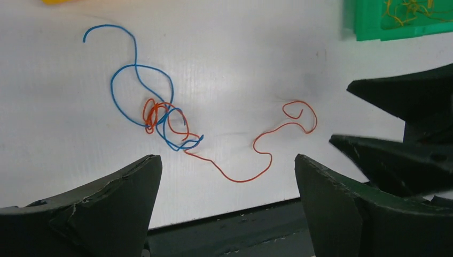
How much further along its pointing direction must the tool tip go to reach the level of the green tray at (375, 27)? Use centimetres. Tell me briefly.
It's 23.1 centimeters.

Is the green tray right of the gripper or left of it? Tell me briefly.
I'd say right.

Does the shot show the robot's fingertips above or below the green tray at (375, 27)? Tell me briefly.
In the shot, the robot's fingertips are below the green tray at (375, 27).

